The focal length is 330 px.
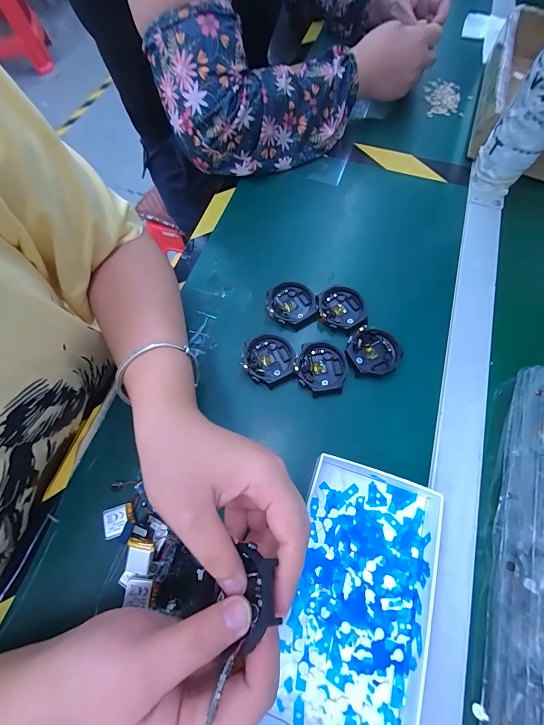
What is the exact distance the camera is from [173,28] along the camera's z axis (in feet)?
1.071

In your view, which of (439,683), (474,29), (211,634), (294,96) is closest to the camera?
(211,634)

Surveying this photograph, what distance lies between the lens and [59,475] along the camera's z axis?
27.4 centimetres

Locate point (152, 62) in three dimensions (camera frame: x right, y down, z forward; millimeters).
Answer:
(-130, -328, 357)

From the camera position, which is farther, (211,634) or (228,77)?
(228,77)

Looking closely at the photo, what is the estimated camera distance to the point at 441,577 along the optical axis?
0.253 meters

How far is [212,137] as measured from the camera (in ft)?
1.240

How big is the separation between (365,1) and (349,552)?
801mm

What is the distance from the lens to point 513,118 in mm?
345

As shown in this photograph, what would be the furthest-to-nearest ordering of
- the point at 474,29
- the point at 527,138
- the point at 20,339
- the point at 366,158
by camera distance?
the point at 474,29 → the point at 366,158 → the point at 527,138 → the point at 20,339

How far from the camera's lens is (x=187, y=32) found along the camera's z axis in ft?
1.079

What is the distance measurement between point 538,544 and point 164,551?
0.270 meters

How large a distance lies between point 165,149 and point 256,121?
28.3 cm

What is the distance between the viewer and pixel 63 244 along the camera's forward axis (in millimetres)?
235

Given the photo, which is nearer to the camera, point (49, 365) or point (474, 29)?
point (49, 365)

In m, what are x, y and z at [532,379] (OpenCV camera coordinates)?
(0.223, 0.014, 0.278)

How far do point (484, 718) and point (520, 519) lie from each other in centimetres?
12.7

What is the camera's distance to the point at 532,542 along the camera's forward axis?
0.766 ft

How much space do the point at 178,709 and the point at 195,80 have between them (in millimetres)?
502

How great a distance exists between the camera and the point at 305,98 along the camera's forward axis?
400 millimetres

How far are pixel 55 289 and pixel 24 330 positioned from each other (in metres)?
0.065

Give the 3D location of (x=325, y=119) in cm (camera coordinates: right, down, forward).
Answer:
(7.0, -31.8, 42.6)
